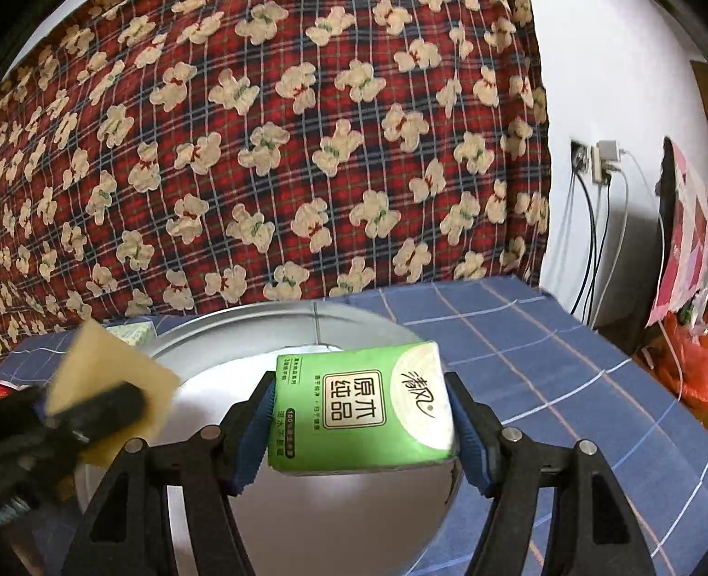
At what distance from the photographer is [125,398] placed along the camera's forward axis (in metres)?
0.084

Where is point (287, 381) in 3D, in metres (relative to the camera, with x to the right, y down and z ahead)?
(-0.025, 0.035, 0.102)

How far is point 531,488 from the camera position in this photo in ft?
0.150

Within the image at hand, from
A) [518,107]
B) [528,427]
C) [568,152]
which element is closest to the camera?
[528,427]

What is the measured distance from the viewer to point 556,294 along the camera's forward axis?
54.7 centimetres

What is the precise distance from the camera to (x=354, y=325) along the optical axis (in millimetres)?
266

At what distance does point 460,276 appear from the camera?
1.574 ft

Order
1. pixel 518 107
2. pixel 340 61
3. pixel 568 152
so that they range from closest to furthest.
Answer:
pixel 340 61
pixel 518 107
pixel 568 152

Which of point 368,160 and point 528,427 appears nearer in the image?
point 528,427

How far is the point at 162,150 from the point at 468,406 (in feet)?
1.476

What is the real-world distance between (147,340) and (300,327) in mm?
189

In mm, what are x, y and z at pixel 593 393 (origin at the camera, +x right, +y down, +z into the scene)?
(238, 101, 190)

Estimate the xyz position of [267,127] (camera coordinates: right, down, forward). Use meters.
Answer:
(-0.119, -0.223, 0.333)

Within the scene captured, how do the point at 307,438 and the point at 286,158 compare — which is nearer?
the point at 307,438

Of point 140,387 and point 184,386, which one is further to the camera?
point 184,386

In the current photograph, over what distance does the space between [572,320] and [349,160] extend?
0.397 m

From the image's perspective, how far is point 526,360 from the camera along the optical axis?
25.8 centimetres

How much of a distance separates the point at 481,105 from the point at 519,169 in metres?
0.128

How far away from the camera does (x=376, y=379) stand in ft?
0.324

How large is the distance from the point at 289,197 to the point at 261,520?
0.382 m

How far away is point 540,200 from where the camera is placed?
0.410 m

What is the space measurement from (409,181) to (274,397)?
380mm

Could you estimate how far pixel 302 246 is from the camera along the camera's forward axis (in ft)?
1.371
